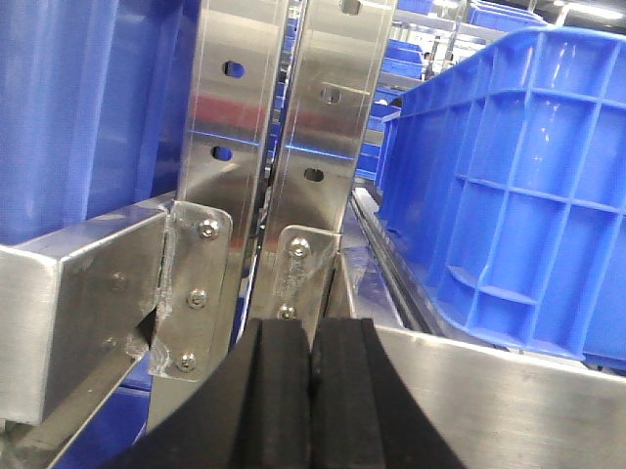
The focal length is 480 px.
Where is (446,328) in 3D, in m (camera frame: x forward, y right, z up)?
(0.287, 0.082, -0.068)

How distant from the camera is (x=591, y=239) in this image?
25.4 centimetres

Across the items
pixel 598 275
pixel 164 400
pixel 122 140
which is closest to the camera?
pixel 598 275

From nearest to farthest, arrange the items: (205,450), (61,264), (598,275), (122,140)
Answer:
(205,450)
(61,264)
(598,275)
(122,140)

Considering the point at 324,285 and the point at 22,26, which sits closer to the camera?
the point at 22,26

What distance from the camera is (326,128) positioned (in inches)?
11.48

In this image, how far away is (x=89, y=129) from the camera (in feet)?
0.756

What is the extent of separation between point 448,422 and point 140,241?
0.173 metres

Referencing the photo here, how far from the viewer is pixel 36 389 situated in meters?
0.187

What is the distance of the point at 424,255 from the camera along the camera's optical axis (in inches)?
14.68

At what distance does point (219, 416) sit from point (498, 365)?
147 mm

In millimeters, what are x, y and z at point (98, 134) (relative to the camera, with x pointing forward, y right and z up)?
(237, -100, 38)

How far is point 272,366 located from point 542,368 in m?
0.141

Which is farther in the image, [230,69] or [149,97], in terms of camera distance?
[149,97]

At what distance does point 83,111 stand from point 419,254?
0.867 feet

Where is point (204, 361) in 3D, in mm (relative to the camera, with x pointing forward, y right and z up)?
(336, -69, -102)

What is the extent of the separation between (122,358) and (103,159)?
0.126 metres

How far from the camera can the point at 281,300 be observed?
0.328 metres

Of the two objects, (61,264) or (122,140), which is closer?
(61,264)

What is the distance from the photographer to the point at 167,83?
12.54 inches

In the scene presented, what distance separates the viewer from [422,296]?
1.103ft

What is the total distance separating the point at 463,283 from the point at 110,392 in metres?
0.213

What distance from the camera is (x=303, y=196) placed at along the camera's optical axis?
1.002 ft
